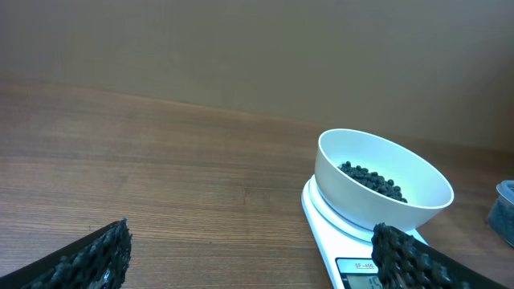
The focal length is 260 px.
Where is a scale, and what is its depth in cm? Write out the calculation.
Position in the image: (343, 239)
Opposite edges: (317, 243), (360, 227)
Span in pixels = √((360 − 317)² + (243 − 227)²) = 46 px
Real span ≈ 5.4 cm
Distance = focal length × real span ÷ span in pixels = 260 × 5.4 ÷ 46 = 30.5 cm
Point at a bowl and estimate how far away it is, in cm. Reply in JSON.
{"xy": [370, 209], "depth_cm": 27.8}
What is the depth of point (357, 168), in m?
0.400
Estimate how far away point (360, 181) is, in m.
0.350
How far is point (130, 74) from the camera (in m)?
0.550
